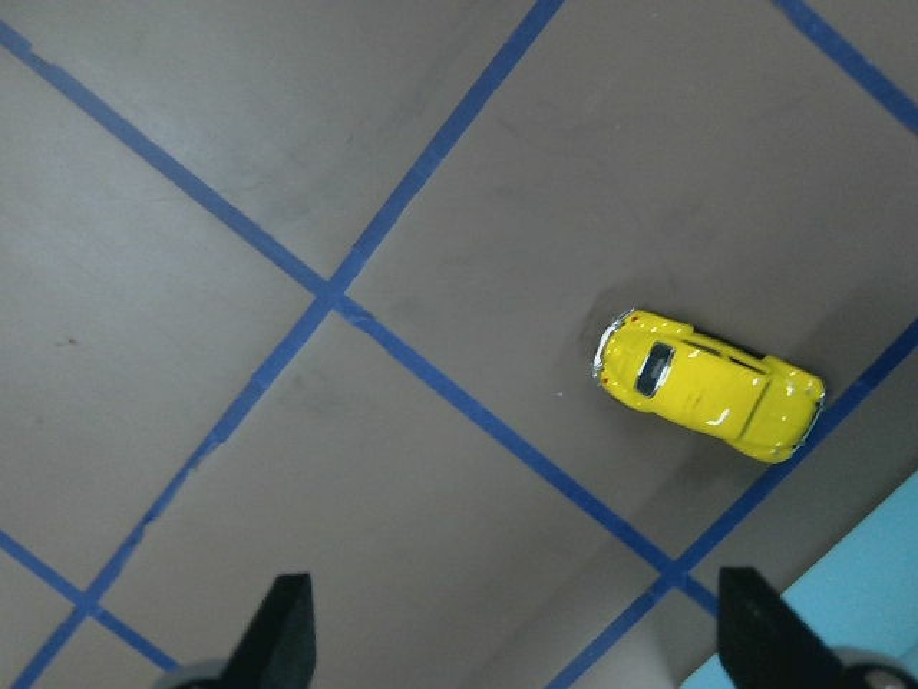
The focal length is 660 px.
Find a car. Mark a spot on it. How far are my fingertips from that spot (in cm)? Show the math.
Where the fingertips would meet: at (512, 589), depth ~ 16.0 cm
Car: at (657, 365), depth ~ 30.8 cm
Forward = object depth - fingertip depth = 30.8 - 16.0 = 14.8 cm
Right of the fingertips ~ 7.7 cm
Down from the fingertips ~ -4.8 cm
Distance = sqrt(forward**2 + right**2 + down**2) = sqrt(14.8**2 + 7.7**2 + (-4.8)**2) = 17.4 cm
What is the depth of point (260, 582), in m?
0.381
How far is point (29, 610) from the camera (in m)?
0.396
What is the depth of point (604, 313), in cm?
33.6
